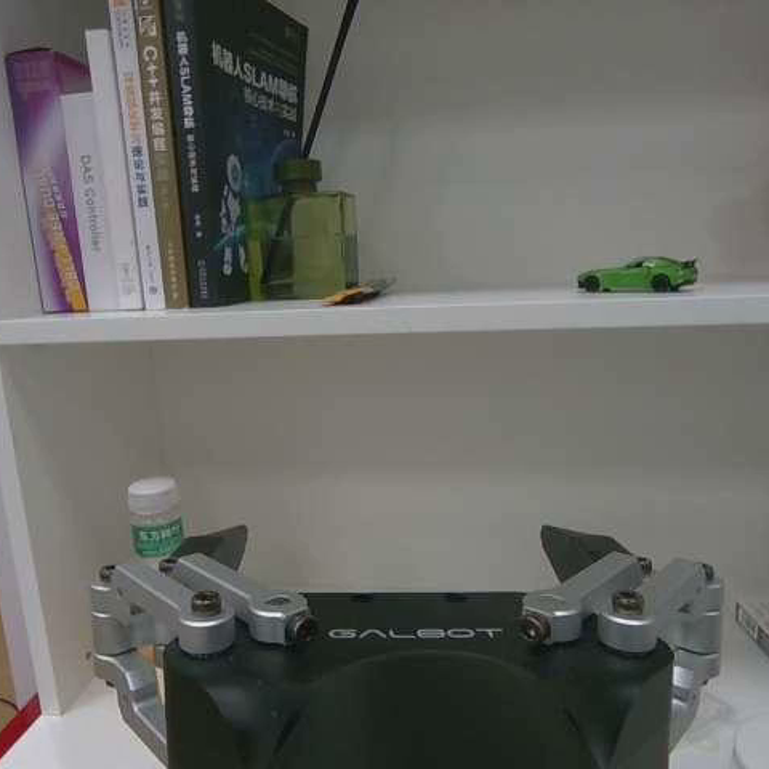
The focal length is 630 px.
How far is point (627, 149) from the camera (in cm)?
59.8
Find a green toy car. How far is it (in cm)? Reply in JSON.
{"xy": [636, 274], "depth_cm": 44.7}
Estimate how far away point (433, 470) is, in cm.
69.5
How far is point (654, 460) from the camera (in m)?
0.656
